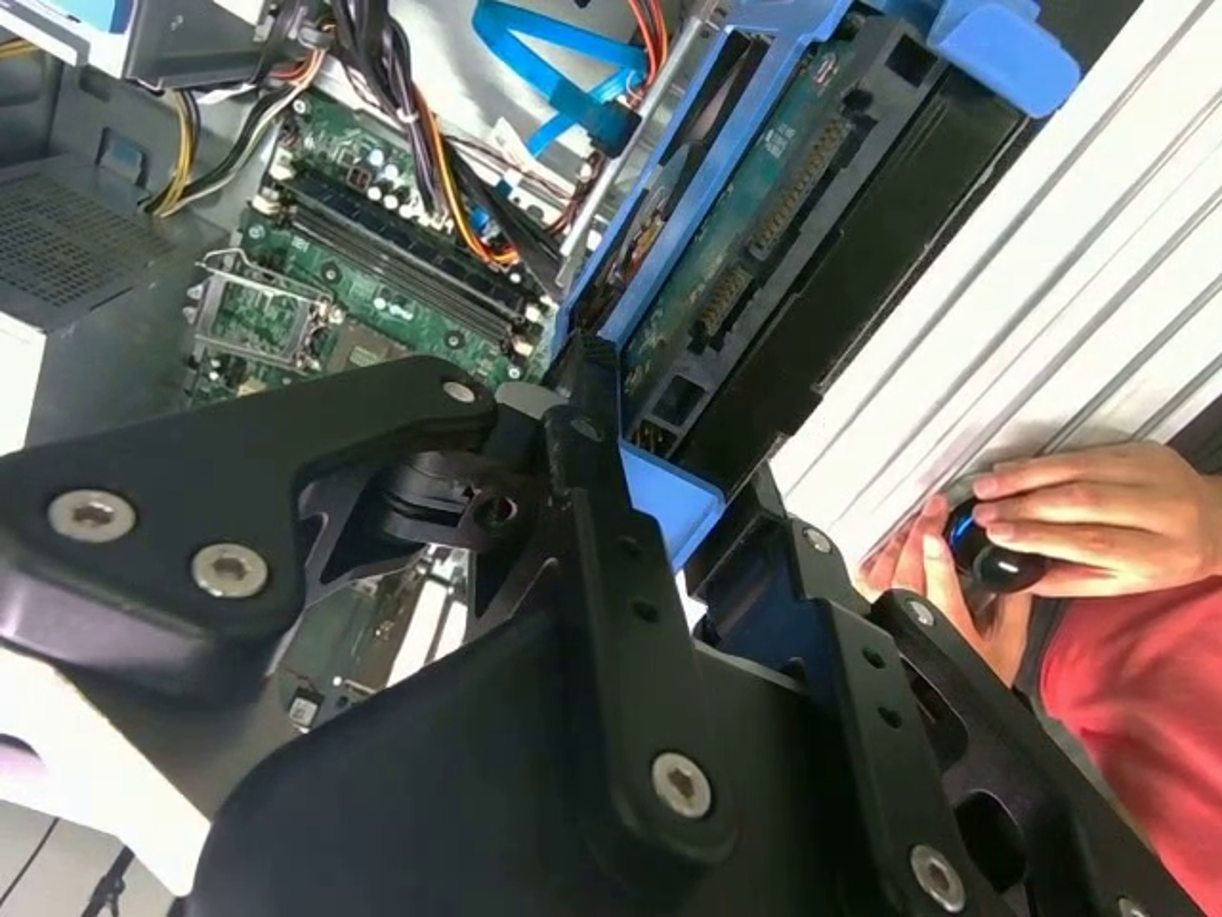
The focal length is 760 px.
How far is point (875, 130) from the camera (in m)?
0.097
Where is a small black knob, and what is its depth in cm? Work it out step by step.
Position in the image: (995, 568)
Endpoints: (949, 521), (1027, 585)
Span in the image = sqrt((1027 - 949)**2 + (585 - 521)**2) = 101 px
Real span ~ 5.8 cm
Distance = focal length * real span / span in the image = 760 * 5.8 / 101 = 43.6 cm
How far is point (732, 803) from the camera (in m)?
0.064
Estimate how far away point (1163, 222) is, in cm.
40.3
